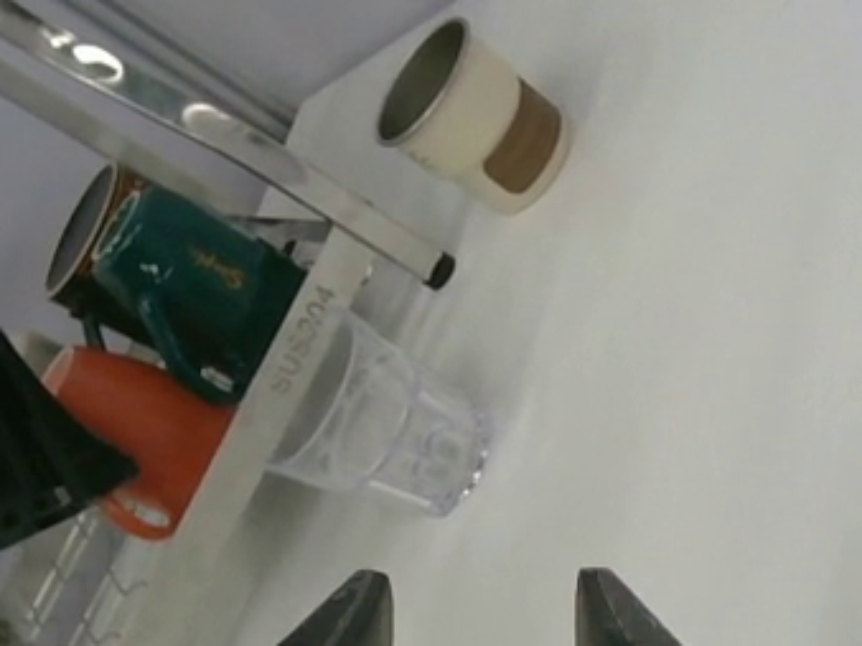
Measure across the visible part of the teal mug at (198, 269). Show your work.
Physical span ≈ 8.4 cm
Opposite edges: (156, 345), (226, 221)
Span in pixels = sqrt((226 - 156)^2 + (345 - 221)^2) = 142 px
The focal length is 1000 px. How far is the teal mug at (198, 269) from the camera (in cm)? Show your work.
Distance from the camera = focal length * physical span / span in pixels = 1000 * 8.4 / 142 = 59.2 cm
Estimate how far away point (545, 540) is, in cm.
42.9
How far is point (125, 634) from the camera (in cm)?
53.7
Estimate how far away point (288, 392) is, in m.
0.55
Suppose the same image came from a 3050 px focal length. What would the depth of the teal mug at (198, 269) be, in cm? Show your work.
Distance from the camera = focal length * physical span / span in pixels = 3050 * 8.4 / 142 = 180.4 cm
